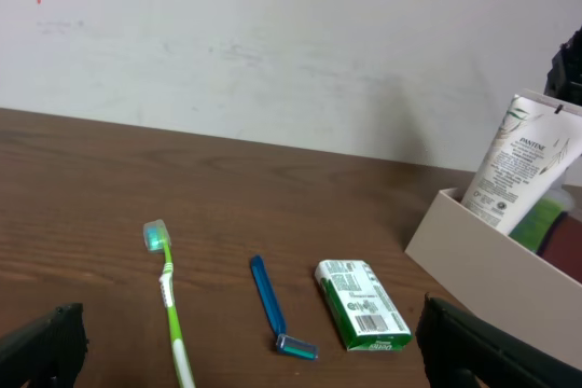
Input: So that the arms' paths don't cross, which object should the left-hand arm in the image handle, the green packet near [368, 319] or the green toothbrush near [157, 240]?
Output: the green toothbrush
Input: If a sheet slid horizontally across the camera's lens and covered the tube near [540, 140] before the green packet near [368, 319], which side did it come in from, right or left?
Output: right
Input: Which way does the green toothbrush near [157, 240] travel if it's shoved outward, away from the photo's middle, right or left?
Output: left
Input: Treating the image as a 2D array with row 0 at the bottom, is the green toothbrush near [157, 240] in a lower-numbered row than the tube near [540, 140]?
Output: yes
